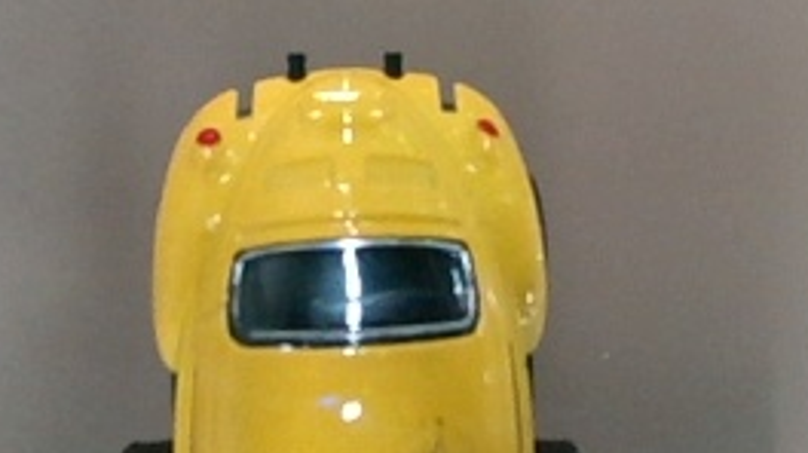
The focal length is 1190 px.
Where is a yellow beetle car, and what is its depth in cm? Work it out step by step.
Location: (347, 228)
Edge pixels: (175, 416), (531, 416)
Size in the image = 531 - 175 = 356 px
True size ≈ 3.9 cm
Distance = focal length * true size / size in the image = 1190 * 3.9 / 356 = 13.0 cm
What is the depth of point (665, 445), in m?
0.320
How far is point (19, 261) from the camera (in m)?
0.262
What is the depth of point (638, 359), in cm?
31.7
